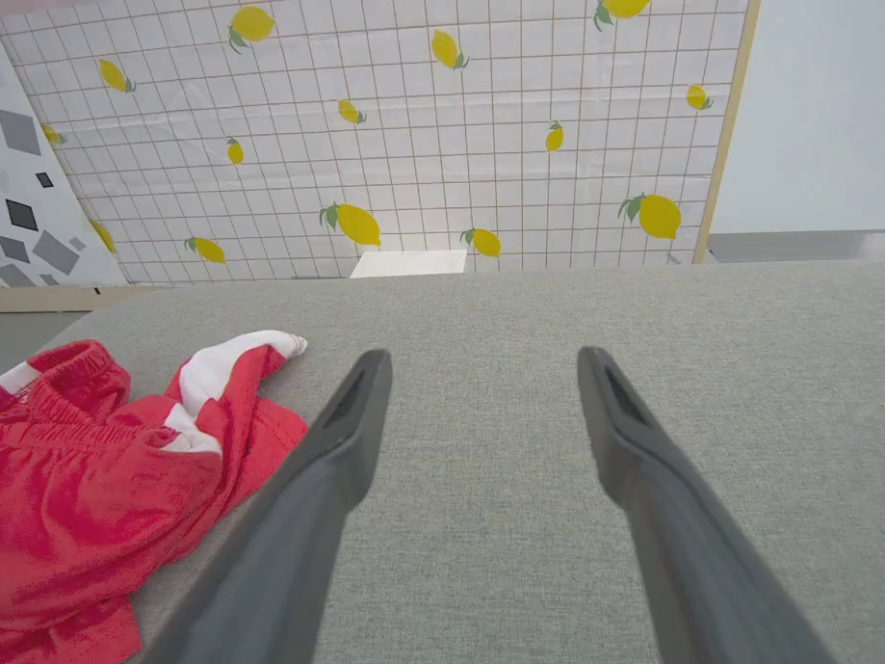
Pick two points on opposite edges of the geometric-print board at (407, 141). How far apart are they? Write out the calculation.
Physical span ~ 115.0 cm
Edges: (58, 141), (719, 141)
Span in the image = 719 - 58 = 661 px
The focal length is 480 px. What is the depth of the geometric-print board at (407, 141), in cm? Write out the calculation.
Depth = focal length * physical span / span in the image = 480 * 115.0 / 661 = 83.5 cm
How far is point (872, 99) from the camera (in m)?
0.850
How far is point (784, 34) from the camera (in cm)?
80.3
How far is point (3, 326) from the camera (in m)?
1.040
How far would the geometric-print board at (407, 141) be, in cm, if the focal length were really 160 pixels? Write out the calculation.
Depth = focal length * physical span / span in the image = 160 * 115.0 / 661 = 27.8 cm
